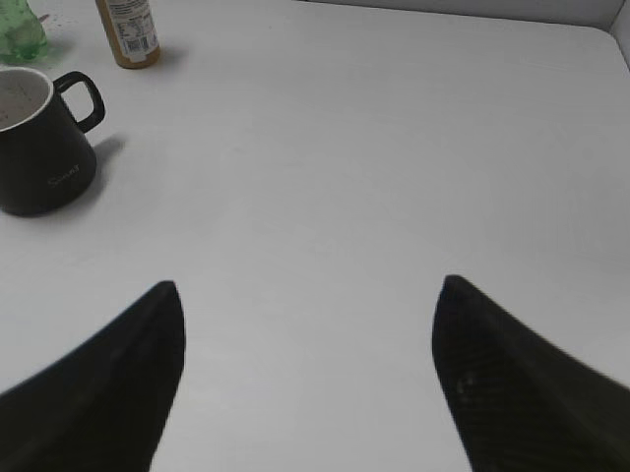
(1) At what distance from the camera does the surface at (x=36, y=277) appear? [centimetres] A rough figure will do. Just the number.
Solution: 37
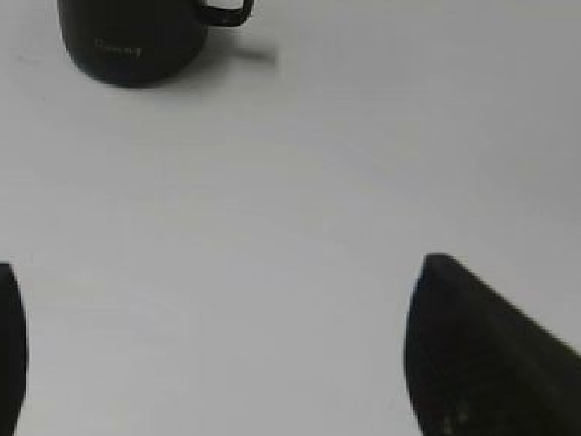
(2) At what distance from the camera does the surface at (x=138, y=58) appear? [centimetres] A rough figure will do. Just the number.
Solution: 41
